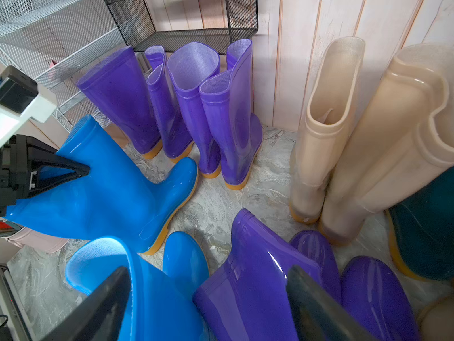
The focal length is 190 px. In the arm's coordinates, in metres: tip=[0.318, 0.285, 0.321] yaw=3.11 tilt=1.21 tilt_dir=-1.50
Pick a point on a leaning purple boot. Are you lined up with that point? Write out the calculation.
Leaning purple boot: pixel (254, 280)
Where the gripper would land if lowered vertically: (250, 322)
Error right in the image ≈ 0.013 m
Error up in the image ≈ 0.039 m
Image right, in the arm's axes = (cos(yaw), sin(yaw)) = (cos(3.11), sin(3.11)) = (-1.000, 0.032)
Image up, in the arm's axes = (-sin(yaw), cos(yaw)) = (-0.032, -1.000)
Move = error right × image right + error up × image up = 0.013 × (-1.000, 0.032) + 0.039 × (-0.032, -1.000) = (-0.014, -0.039) m
New position = tip + move = (0.318, 0.285) + (-0.014, -0.039) = (0.304, 0.246) m
Distance to move = √((-0.014)² + (-0.039)²) = 0.041 m
Lined up (within 0.02 m)? 0.041 ≥ 0.02, so no
